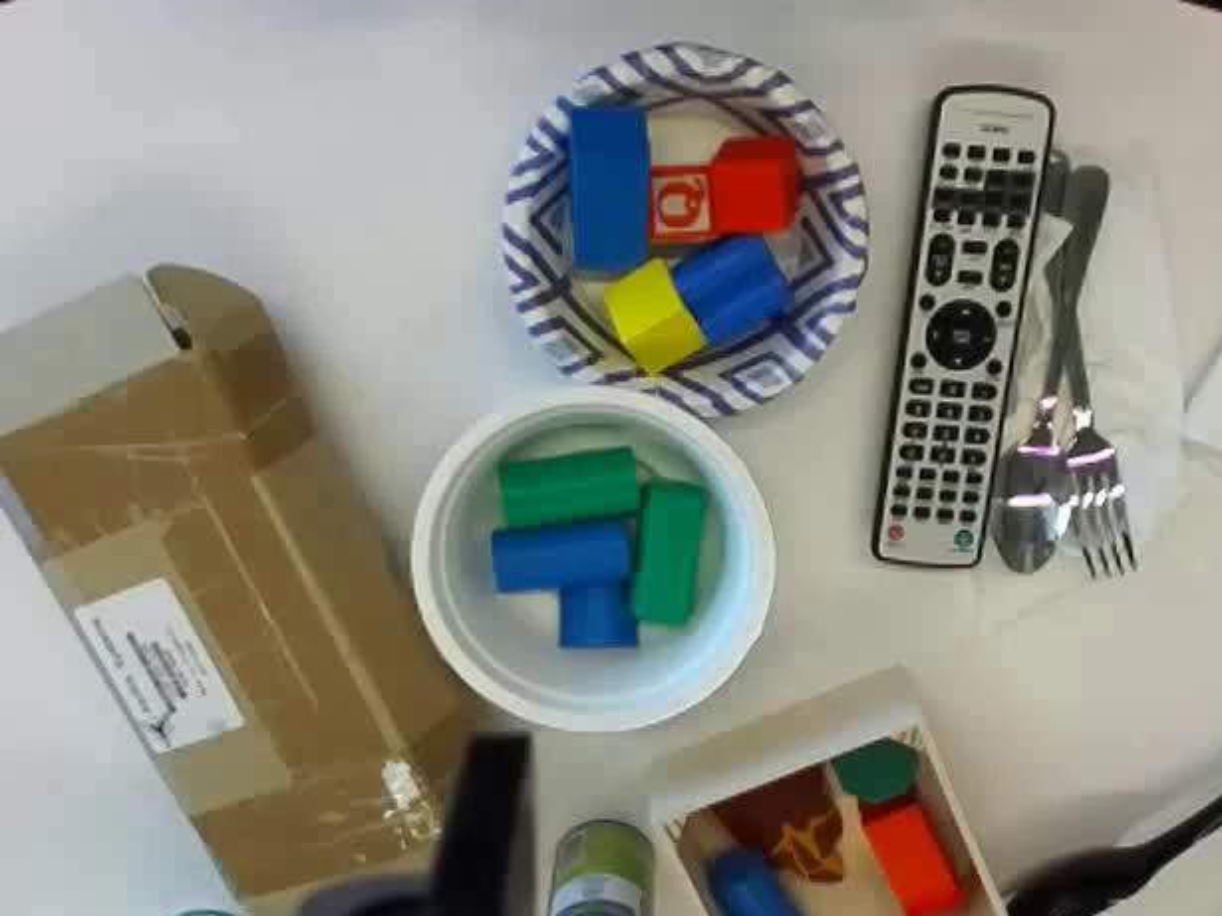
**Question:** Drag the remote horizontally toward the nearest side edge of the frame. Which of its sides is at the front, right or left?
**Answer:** right

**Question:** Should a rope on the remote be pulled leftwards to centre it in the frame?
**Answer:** yes

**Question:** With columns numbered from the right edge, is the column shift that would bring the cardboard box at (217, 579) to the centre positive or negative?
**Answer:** negative

